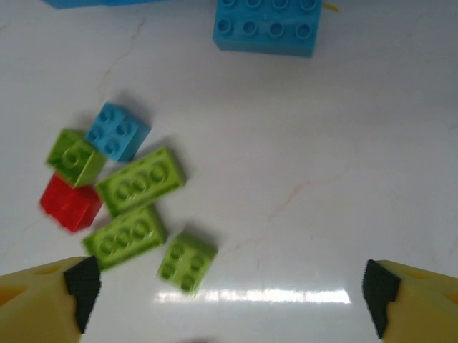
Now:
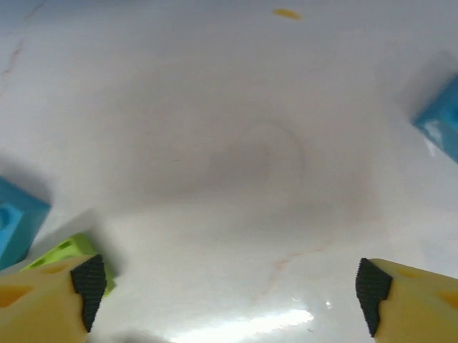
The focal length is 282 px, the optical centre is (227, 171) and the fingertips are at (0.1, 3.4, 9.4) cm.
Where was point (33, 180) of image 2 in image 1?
[140, 107]
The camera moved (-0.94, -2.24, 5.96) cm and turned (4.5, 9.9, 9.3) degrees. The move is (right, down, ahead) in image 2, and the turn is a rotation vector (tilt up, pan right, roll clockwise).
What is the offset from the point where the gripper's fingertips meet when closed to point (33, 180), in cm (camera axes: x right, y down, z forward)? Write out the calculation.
Same point in image 1: (140, 107)
Lens distortion: small
Corrected for the turn = (140, 107) rotated by (-4.5, -9.9, -9.3) degrees = (77, 146)
Disparity in x = 77 - 33 = 44 px
Pixels from centre = 77 - 227 = -150 px
Depth = (focal length × move right - pixels from centre × move ahead) / disparity = (282 × (-0.94) - (-150) × 5.96) / 44 = (-265.08 - (-894)) / 44 = 628.92 / 44 = 14.3 cm
Right of the camera ≈ -10.0 cm
Down from the camera ≈ 0.5 cm
Offset = (right, down, depth) - fingertips = (-10.0, 0.5, 14.3) - (0.1, 3.4, 9.4) = (-10.1, -2.9, 4.9) cm
Between the fingers? no
